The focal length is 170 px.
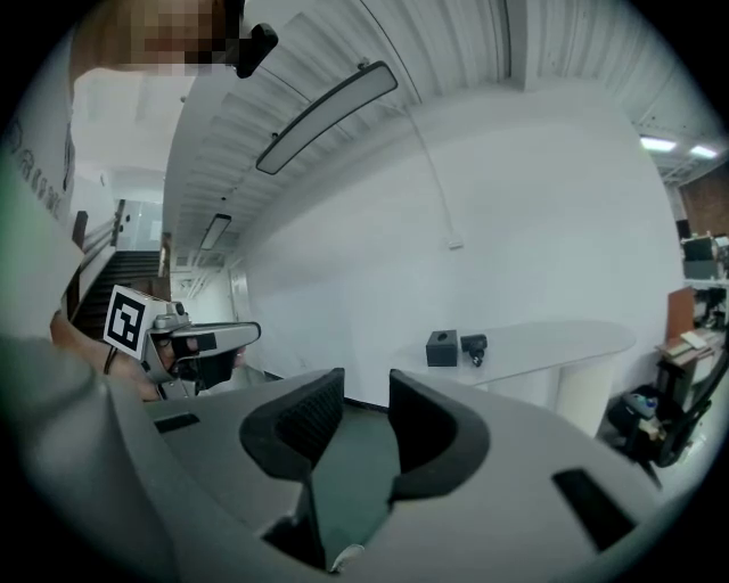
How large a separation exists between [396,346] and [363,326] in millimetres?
316

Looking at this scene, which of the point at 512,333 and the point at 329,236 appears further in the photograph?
the point at 329,236

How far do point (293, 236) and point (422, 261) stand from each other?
57.68 inches

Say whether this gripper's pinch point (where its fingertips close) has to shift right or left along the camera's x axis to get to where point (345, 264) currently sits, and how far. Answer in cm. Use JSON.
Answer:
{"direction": "left", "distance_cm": 15.5}

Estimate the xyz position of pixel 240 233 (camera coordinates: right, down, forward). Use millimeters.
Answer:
(-2368, -1061, 2800)

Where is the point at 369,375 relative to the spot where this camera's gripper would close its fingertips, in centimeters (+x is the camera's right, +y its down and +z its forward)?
(4.9, 68.6, 128.3)

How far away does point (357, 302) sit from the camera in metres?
1.408

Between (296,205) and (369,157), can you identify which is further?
(296,205)

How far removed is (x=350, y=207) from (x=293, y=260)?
2.974ft

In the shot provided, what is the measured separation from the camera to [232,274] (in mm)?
3155

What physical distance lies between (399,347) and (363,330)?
323 millimetres

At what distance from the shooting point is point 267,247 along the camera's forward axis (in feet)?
7.203

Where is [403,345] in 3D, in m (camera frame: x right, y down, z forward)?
(0.285, 0.411, 1.208)

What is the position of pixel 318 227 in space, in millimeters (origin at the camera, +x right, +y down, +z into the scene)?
(-455, -612, 1606)

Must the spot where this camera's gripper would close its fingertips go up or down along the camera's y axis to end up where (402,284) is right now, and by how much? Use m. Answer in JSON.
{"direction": "up", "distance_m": 0.090}

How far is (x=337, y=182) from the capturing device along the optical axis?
145.2cm

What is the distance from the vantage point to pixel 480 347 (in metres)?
0.633

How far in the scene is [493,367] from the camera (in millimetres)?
514

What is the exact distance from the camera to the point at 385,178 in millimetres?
1199

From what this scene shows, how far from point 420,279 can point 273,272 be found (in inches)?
73.67

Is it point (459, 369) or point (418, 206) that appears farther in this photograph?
point (418, 206)

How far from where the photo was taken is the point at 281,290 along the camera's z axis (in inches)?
79.70

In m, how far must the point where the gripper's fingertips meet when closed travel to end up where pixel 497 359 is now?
0.729

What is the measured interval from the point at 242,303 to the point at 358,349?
2728 millimetres

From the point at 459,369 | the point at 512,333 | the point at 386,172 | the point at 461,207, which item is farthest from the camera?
the point at 386,172

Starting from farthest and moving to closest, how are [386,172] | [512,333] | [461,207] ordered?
[386,172], [461,207], [512,333]

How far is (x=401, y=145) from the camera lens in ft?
3.615
